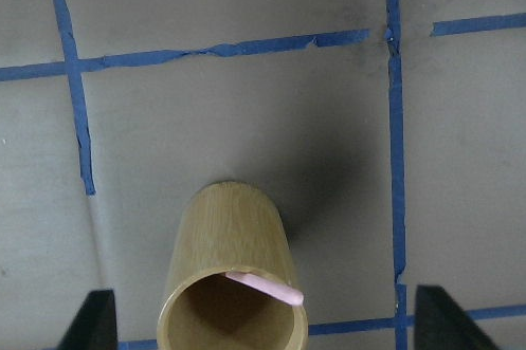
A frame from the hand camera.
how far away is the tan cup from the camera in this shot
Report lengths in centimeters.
Looks like 32.6 cm.
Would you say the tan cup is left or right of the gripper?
The tan cup? left.
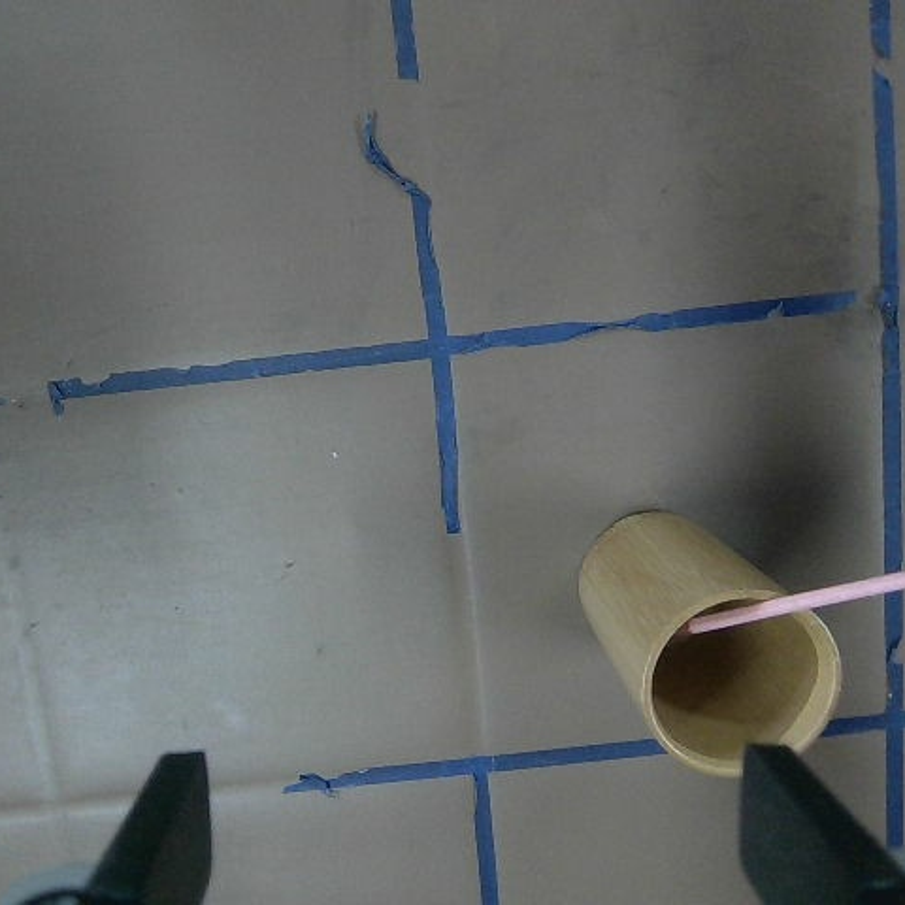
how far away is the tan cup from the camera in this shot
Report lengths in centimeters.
Looks like 42.3 cm.
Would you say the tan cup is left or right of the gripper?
The tan cup? right.
